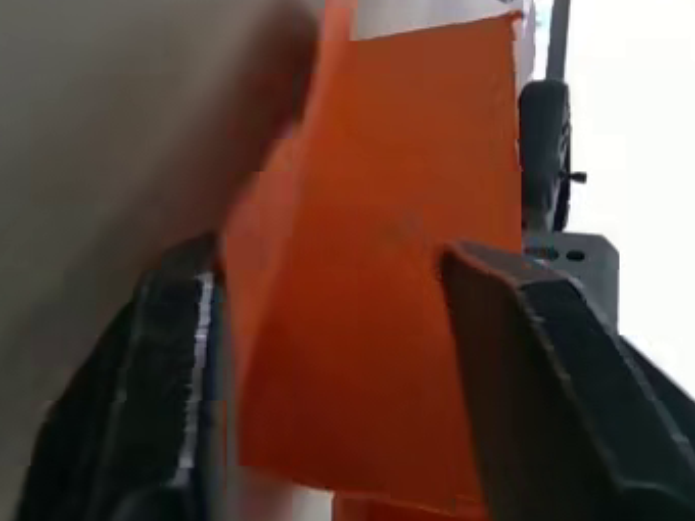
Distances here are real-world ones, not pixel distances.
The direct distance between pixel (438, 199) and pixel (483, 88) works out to 2.9 centimeters.
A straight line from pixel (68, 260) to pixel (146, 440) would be 3.5 centimeters long.
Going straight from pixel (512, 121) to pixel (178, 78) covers 7.4 centimeters.
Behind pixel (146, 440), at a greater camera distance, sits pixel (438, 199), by 8.7 centimeters.
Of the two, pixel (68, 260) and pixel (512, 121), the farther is pixel (512, 121).
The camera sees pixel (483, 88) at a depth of 16.4 centimeters.
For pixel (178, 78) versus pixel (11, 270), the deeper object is pixel (178, 78).
